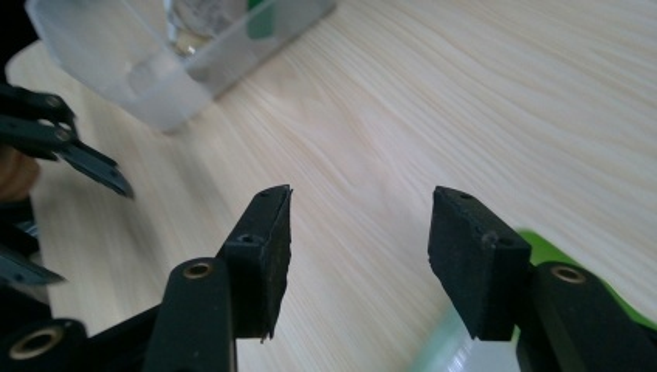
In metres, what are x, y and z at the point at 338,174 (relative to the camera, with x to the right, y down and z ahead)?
(0.007, -0.008, 0.241)

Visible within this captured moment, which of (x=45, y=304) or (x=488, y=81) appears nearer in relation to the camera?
(x=488, y=81)

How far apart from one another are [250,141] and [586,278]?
0.810 ft

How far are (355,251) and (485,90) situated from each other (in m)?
0.150

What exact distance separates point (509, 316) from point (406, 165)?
0.166m

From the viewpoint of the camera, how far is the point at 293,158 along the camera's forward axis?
25.7 centimetres

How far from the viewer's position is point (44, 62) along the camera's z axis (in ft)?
1.375

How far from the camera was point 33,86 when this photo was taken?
400 mm

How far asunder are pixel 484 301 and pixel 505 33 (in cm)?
26.3

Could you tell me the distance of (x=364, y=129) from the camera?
0.830ft

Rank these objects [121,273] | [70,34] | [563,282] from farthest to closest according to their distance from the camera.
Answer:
1. [70,34]
2. [121,273]
3. [563,282]

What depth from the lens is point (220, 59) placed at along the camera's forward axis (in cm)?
27.8

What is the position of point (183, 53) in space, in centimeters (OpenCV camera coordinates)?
(-12.1, -11.1, 28.2)

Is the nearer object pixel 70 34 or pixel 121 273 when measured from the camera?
pixel 121 273

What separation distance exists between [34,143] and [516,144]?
0.949ft

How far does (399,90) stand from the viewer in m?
0.262

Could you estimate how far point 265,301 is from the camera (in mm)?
70

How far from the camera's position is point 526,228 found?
7.57 inches

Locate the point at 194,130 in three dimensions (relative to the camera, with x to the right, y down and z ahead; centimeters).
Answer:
(-11.8, -4.9, 29.8)

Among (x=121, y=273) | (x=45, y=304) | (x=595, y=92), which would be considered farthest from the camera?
(x=45, y=304)

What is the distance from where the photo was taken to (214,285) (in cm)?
6.1

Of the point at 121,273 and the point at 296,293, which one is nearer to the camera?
the point at 296,293

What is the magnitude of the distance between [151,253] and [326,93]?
18.4 centimetres
